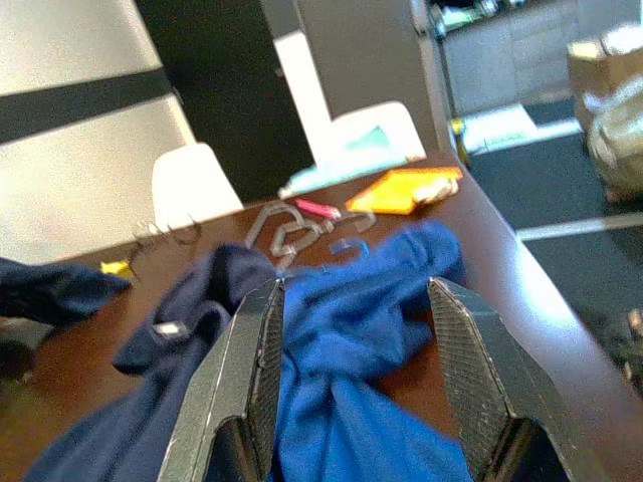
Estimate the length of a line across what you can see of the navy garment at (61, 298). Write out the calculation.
Physical span ≈ 8.6 cm
Edges: (59, 326), (65, 265)
Apparent span = √((65 - 59)² + (326 - 265)²) = 61 px
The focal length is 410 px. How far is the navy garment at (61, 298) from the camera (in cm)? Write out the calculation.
Depth = focal length × physical span / apparent span = 410 × 8.6 / 61 = 57.8 cm
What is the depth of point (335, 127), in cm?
117.3
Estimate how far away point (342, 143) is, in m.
1.151
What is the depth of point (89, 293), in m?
0.612
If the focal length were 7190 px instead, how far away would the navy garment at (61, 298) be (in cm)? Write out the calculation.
Depth = focal length × physical span / apparent span = 7190 × 8.6 / 61 = 1013.7 cm
